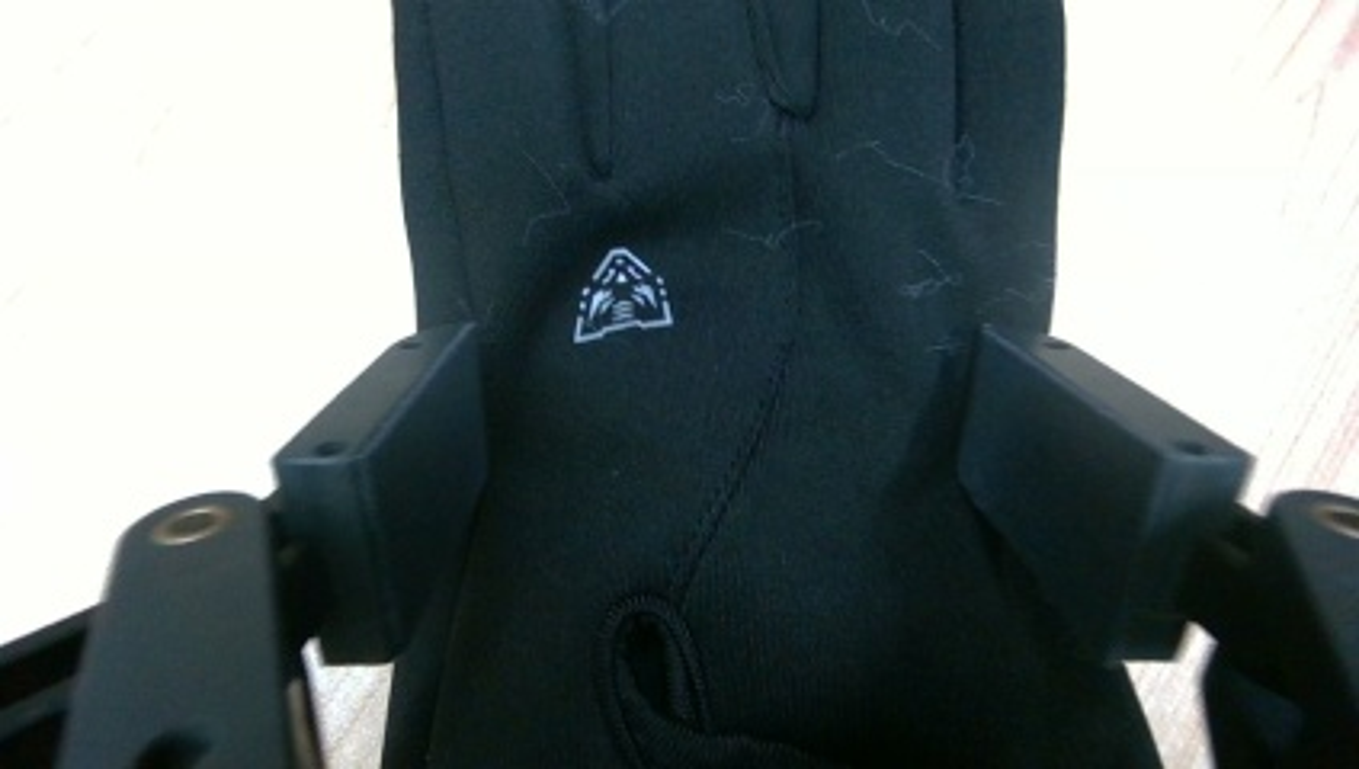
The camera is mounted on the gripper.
1. Depth of the small white logo from the viewer? Give it in cm. Return JSON.
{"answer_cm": 10.2}
2. How wide is the small white logo where the fingers would close on it? Give it in cm. Return JSON.
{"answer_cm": 1.2}
